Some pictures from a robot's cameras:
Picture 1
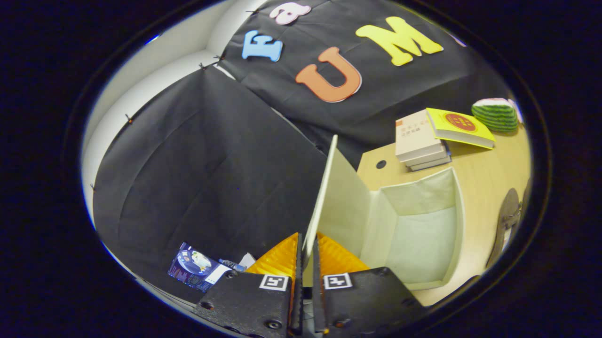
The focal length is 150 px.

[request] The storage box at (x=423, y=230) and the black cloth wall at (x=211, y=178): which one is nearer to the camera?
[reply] The storage box, by the look of it.
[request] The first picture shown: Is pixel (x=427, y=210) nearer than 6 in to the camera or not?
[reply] no
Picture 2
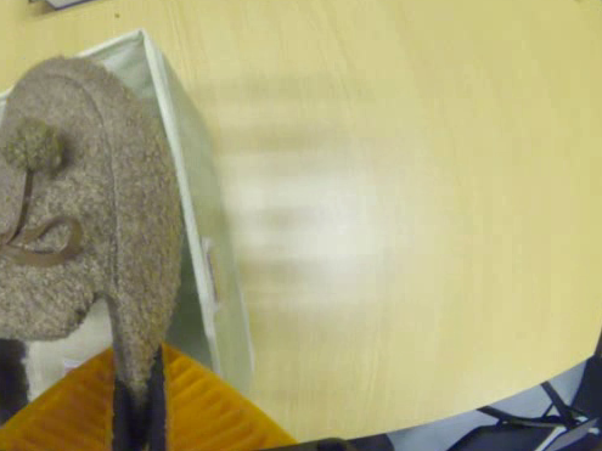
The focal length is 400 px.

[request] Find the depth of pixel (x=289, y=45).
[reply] It's 14.1 in away.
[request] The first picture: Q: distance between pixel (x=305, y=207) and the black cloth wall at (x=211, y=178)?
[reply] Around 24.0 in.
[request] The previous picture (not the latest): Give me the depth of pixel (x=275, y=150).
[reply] Roughly 35.4 in from the viewpoint.
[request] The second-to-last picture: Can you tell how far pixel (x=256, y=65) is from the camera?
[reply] I'd say 28.3 in.
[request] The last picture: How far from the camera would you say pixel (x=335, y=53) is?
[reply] 14.2 in.
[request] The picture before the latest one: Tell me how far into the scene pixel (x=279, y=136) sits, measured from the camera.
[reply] Somewhere near 35.9 in.
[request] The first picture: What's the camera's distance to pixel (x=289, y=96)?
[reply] Depth: 33.8 in.
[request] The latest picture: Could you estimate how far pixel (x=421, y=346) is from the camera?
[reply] The depth is 14.0 in.
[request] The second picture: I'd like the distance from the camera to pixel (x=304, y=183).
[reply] 13.9 in or so.
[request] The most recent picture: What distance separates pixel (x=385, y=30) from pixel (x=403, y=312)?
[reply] My estimate is 12.1 in.
